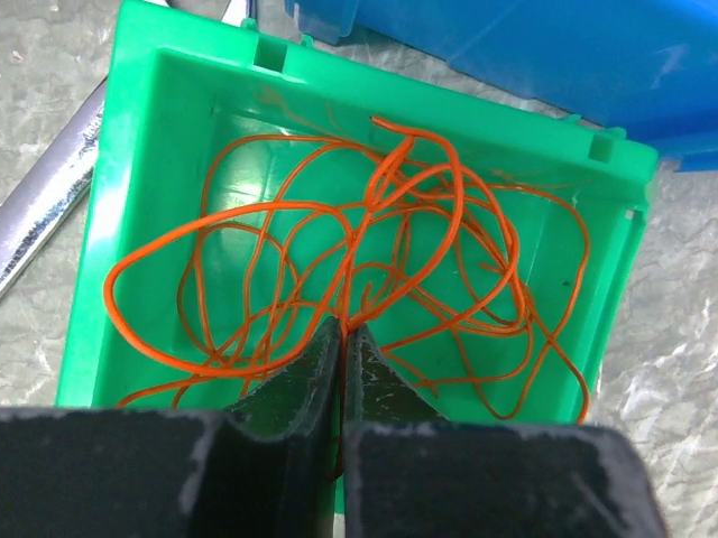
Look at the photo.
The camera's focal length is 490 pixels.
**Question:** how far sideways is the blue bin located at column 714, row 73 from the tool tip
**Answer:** I'd say 3.5in right.

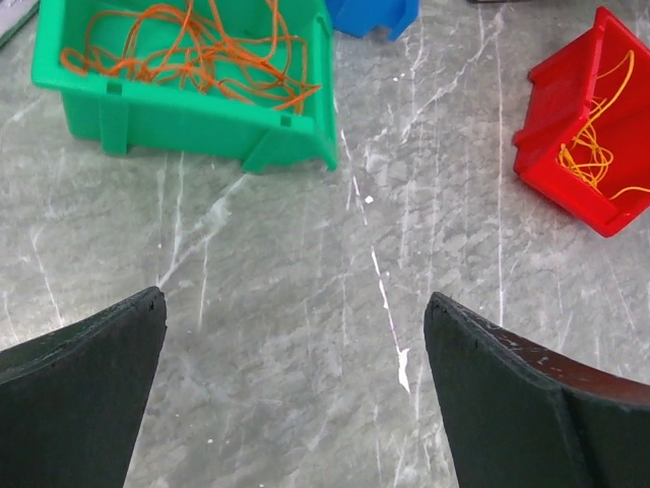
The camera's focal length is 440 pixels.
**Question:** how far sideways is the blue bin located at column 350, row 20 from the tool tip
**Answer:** I'd say 1.4in right.

